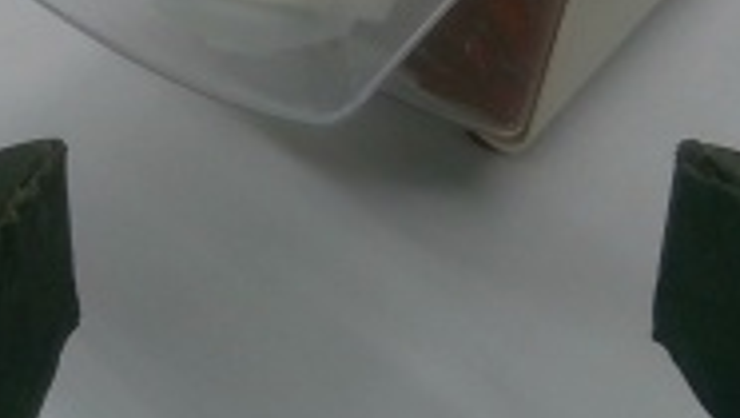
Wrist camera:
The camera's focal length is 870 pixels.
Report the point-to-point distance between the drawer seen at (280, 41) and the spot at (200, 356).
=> 0.109 m
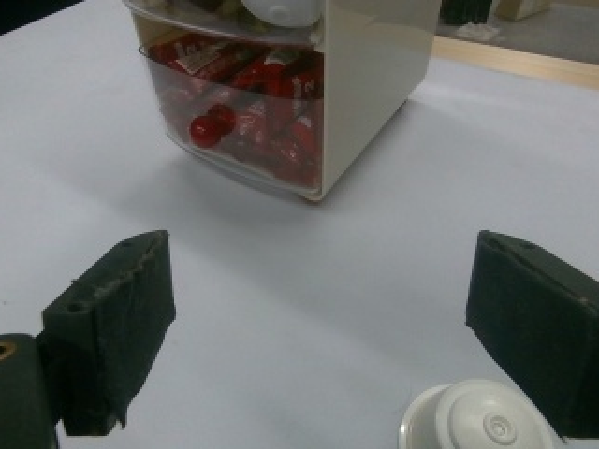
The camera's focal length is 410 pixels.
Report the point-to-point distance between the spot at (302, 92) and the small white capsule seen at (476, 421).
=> 0.149 m
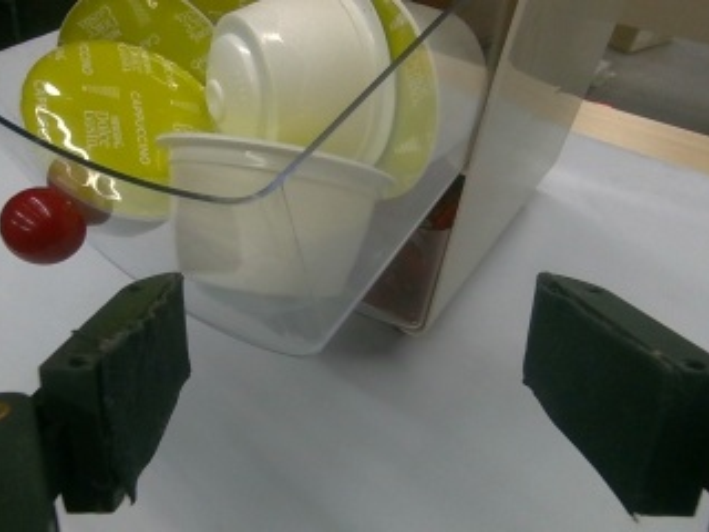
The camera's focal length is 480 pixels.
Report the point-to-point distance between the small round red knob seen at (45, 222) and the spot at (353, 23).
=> 0.087 m
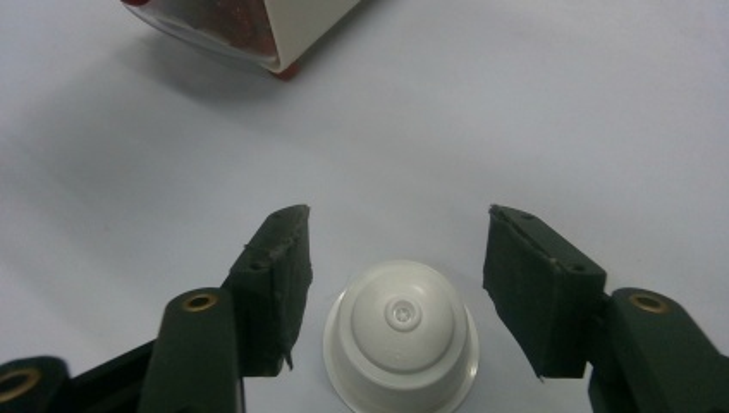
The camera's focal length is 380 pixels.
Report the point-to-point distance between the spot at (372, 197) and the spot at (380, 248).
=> 0.025 m
